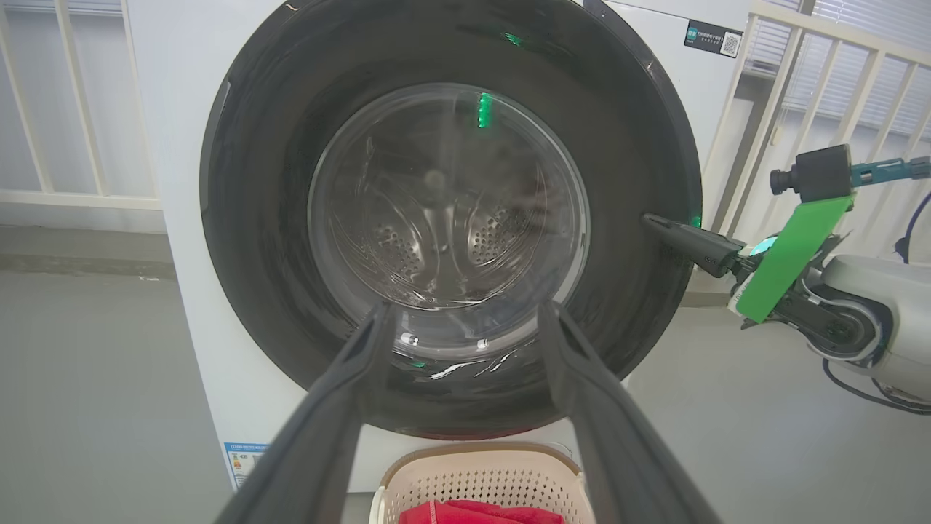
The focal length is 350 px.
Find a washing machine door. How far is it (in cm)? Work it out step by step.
Pixel: (625, 181)
Edge pixels: (203, 219), (700, 219)
Span in the image = 700 - 203 = 497 px
Actual span ≈ 49.6 cm
Depth = focal length * actual span / span in the image = 350 * 49.6 / 497 = 34.9 cm
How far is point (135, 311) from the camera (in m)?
1.023
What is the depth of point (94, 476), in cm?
56.6
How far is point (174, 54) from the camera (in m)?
0.314
